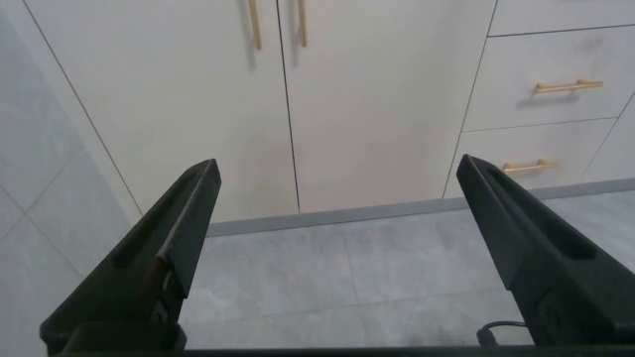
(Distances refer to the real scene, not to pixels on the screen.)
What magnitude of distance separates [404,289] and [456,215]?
1.034 ft

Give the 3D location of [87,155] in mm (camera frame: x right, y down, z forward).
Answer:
(-477, -57, 667)

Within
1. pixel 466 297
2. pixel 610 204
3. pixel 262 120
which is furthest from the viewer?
pixel 610 204

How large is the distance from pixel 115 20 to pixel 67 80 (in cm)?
15.3

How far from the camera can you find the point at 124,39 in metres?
0.530

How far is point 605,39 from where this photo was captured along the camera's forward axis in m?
0.643

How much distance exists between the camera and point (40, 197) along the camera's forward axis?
0.548m

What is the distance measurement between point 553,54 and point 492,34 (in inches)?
6.16

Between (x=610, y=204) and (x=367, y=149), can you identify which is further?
(x=610, y=204)

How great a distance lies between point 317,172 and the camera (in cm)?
78.2

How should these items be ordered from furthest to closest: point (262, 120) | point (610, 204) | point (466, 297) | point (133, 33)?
point (610, 204) > point (466, 297) > point (262, 120) > point (133, 33)

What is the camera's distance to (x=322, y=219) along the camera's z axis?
999 millimetres

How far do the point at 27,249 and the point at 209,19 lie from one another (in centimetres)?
47.8

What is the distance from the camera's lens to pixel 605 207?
988mm

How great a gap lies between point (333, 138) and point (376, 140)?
10.1cm

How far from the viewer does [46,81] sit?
0.563 m

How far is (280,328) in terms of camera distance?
0.777 m

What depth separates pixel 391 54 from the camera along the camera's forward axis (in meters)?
0.606

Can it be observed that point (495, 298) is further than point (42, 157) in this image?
Yes

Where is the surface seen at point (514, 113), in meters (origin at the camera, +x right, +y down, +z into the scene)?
(0.457, -0.159, 0.740)

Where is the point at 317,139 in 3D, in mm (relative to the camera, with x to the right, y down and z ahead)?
(1, -95, 717)

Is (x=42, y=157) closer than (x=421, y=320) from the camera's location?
Yes

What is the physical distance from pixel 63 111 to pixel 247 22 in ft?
1.287
